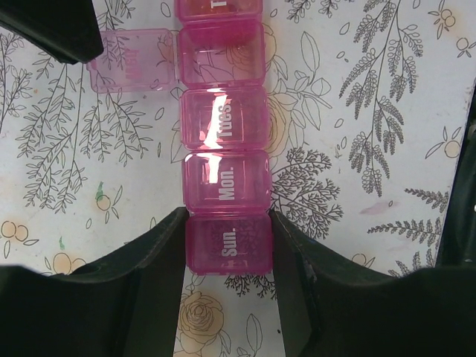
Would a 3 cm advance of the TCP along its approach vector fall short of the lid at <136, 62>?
Yes
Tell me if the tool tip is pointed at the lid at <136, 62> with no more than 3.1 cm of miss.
No
